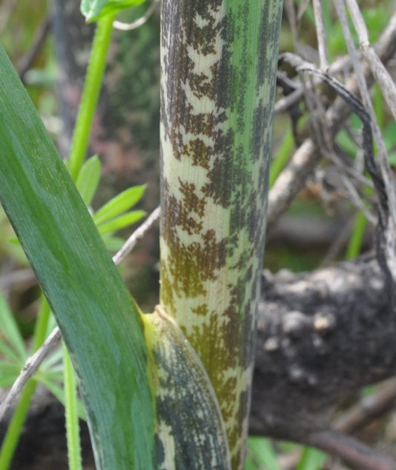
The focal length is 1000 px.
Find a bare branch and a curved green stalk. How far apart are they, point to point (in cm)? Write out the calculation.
Bare branch: at (136, 236), depth ≈ 24.8 cm
Curved green stalk: at (90, 94), depth ≈ 25.8 cm
Difference across the image ≈ 3.9 cm
Depth difference = 25.8 − 24.8 = 1.0 cm
Distance = √(difference across the image² + depth difference²) = √(3.9² + 1.0²) = 4.0 cm
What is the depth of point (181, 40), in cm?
20.5
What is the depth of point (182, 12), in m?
0.203
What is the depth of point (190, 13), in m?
0.202
